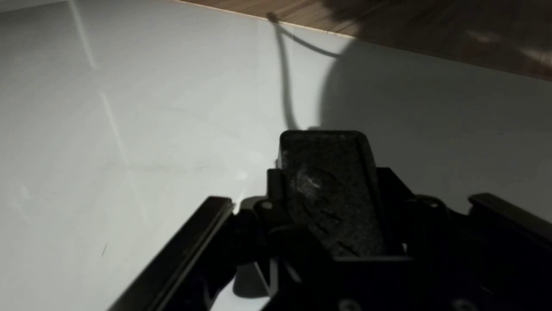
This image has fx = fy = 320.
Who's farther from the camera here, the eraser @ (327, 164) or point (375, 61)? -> I think point (375, 61).
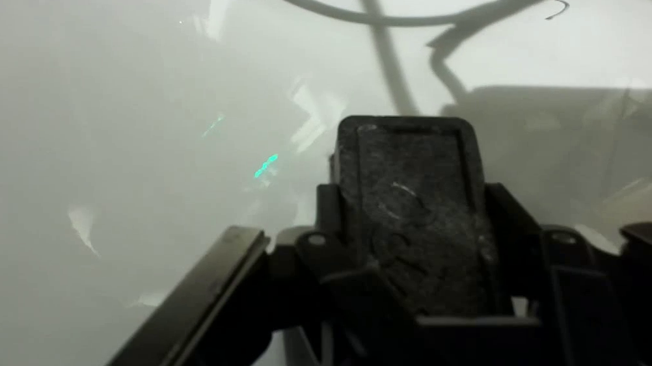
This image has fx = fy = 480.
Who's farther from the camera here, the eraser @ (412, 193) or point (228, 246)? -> I think the eraser @ (412, 193).
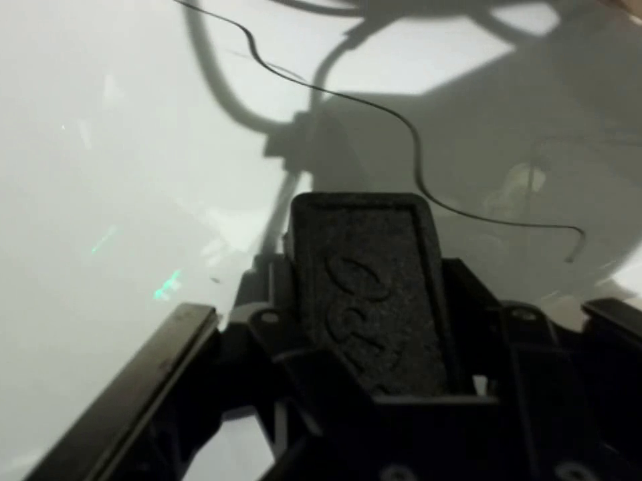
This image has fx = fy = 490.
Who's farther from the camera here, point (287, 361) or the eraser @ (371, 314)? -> I think the eraser @ (371, 314).
